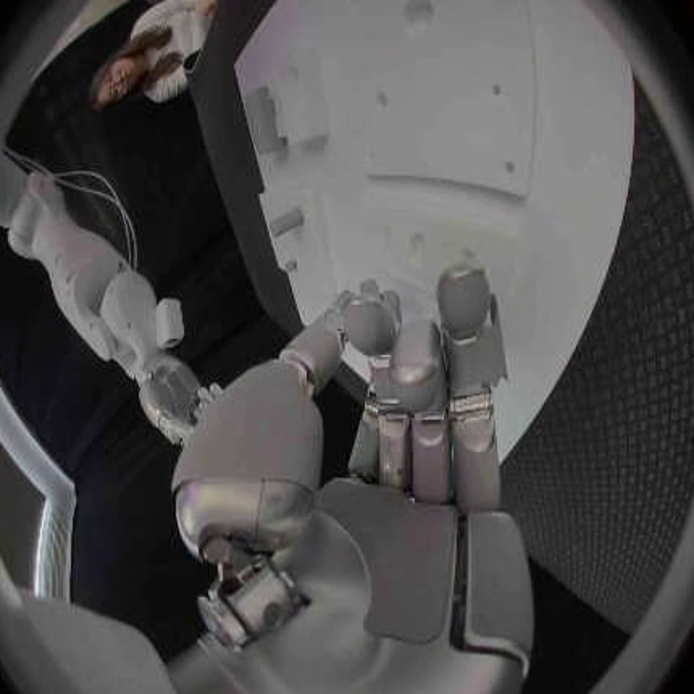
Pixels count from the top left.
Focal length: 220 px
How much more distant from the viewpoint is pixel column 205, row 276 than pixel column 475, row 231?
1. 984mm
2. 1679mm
1
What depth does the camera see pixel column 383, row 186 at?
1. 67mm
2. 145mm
2
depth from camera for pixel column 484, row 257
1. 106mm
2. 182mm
1
